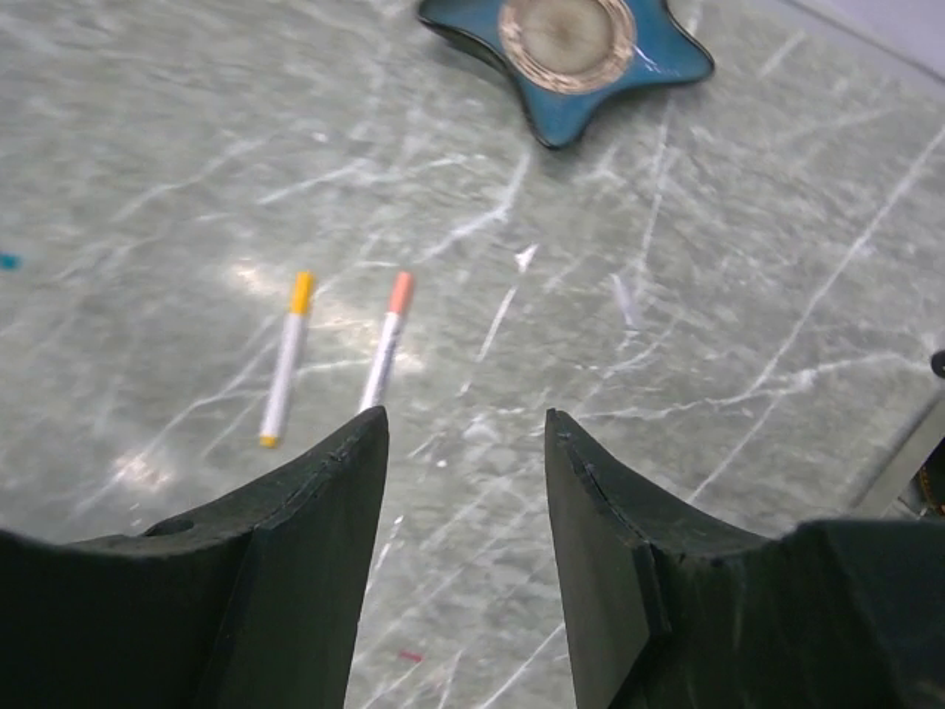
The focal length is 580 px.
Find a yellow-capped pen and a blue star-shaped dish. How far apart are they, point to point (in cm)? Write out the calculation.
Yellow-capped pen: pixel (293, 328), depth ≈ 41.1 cm
Blue star-shaped dish: pixel (660, 52), depth ≈ 43.3 cm
Gap across the image ≈ 34.0 cm
Depth gap = 43.3 - 41.1 = 2.2 cm
Straight-line distance = sqrt(gap across the image^2 + depth gap^2) = sqrt(34.0^2 + 2.2^2) = 34.1 cm
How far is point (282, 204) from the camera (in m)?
0.423
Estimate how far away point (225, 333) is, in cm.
40.7
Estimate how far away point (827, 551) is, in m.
0.033
